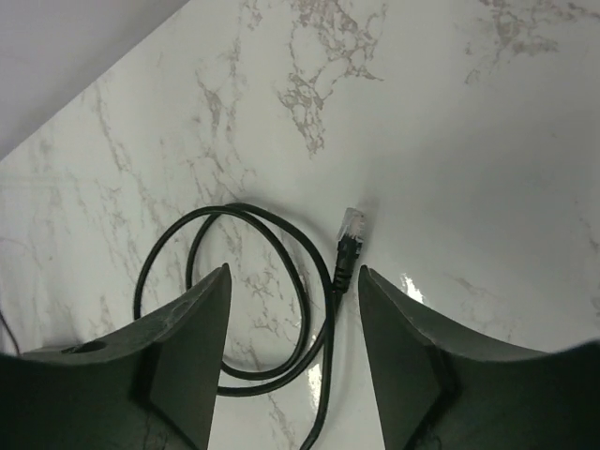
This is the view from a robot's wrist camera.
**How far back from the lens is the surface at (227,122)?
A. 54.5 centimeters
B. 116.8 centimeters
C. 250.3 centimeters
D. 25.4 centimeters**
D

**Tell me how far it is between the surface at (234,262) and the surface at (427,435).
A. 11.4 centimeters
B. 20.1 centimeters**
B

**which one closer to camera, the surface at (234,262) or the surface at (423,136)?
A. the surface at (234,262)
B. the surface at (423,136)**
B

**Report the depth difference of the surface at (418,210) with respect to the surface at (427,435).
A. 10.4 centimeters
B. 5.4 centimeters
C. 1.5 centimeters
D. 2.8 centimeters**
A

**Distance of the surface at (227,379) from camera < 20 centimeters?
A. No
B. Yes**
A

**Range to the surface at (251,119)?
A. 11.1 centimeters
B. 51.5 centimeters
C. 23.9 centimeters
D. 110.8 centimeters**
C

